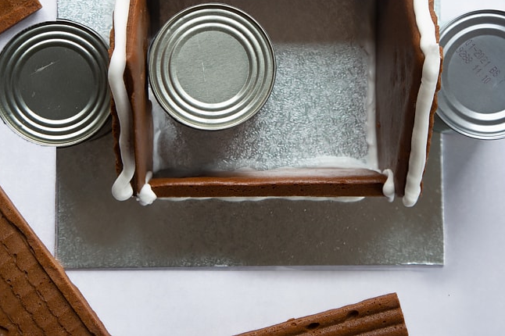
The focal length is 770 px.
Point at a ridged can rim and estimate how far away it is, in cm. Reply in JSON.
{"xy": [52, 84], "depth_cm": 45.2}
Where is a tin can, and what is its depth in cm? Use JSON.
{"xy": [493, 74], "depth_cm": 46.3}
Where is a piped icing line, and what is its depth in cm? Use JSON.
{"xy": [428, 62], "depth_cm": 38.5}
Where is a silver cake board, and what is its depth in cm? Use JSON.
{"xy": [218, 219], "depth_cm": 50.3}
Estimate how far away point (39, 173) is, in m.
0.513
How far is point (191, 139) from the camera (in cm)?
49.0
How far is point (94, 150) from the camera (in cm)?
50.3
